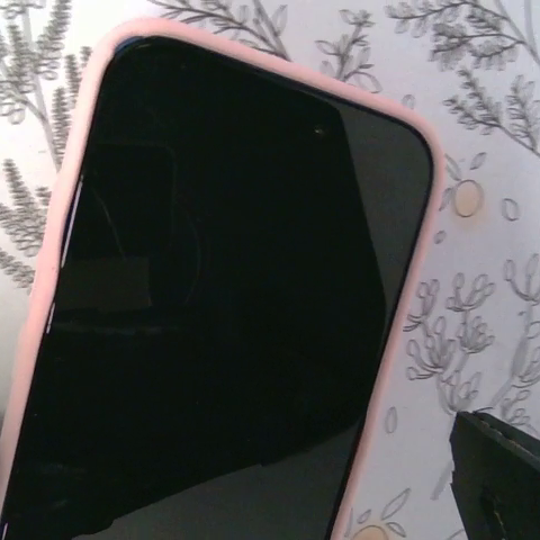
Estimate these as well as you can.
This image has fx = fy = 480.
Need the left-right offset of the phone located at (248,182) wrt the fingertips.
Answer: 4 millimeters to the right.
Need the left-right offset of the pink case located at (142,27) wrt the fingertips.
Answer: 17 millimeters to the left.
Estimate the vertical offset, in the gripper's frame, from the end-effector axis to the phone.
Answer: 47 millimeters up.
